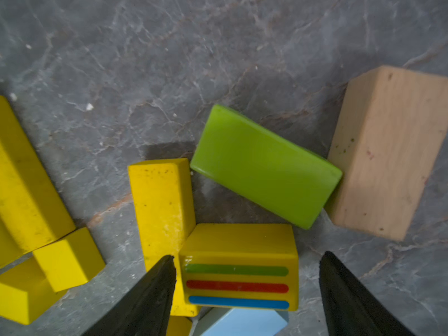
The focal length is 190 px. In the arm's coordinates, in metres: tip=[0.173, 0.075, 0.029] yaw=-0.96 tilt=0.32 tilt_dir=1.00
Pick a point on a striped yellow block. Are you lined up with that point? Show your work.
Striped yellow block: pixel (238, 279)
Where the gripper would land: (246, 269)
Gap right in the image: about -0.003 m
Gap up in the image: about 0.003 m
Image right, in the arm's axes = (cos(yaw), sin(yaw)) = (cos(-0.96), sin(-0.96)) = (0.574, -0.819)
Image up, in the arm's axes = (-sin(yaw), cos(yaw)) = (0.819, 0.574)
Move = gap right * image right + gap up * image up = -0.003 * (0.574, -0.819) + 0.003 * (0.819, 0.574) = (0.001, 0.004) m
New position = tip + move = (0.173, 0.075) + (0.001, 0.004) = (0.174, 0.079) m
Length of the move = sqrt(0.001^2 + 0.004^2) = 0.004 m
Lined up (within 0.02 m)? 0.004 < 0.02, so yes
